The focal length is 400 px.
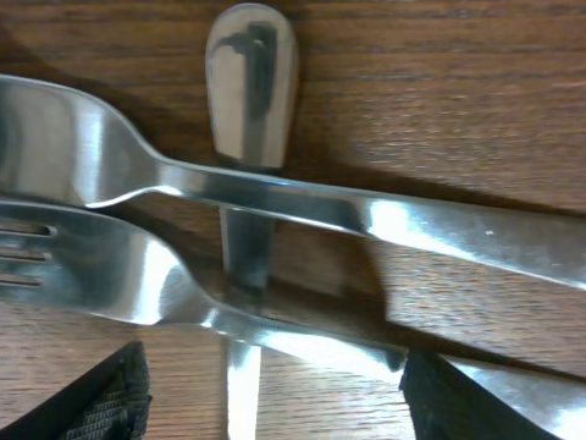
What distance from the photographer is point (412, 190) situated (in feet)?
0.314

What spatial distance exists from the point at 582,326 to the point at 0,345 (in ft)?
0.514

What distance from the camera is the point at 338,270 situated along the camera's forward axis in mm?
101

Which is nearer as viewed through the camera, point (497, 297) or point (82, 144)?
point (82, 144)

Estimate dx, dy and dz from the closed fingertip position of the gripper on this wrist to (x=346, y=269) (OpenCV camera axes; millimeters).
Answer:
(18, -22, 6)

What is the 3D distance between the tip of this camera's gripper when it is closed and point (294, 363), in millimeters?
15

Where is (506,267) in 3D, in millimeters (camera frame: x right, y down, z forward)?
(55, 12, 104)

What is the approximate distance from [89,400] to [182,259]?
0.125ft

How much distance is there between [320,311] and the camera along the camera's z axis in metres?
0.104

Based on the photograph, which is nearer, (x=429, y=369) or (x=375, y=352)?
(x=429, y=369)

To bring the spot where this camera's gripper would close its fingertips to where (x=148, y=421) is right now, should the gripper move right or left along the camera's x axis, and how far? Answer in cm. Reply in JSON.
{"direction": "left", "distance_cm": 3.6}

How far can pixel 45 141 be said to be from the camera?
0.085 m

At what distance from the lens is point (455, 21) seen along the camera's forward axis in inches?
3.37

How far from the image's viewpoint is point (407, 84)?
0.291ft

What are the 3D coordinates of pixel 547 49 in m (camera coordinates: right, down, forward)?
(0.056, -0.038, 0.089)

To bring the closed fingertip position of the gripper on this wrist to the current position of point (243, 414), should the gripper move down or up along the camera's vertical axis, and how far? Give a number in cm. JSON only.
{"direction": "down", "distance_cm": 2.1}

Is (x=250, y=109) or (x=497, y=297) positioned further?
(x=497, y=297)

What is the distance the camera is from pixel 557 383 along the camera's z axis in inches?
4.60

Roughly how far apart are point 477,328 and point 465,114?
5.7 cm

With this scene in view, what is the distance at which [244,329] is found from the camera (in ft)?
0.336

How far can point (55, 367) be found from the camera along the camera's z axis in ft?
0.336

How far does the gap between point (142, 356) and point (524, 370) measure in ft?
0.341

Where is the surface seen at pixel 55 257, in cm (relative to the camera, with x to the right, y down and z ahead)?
(-5.8, 0.9, 9.3)

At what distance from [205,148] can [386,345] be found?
0.228ft

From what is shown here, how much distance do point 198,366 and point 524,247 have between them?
90 millimetres
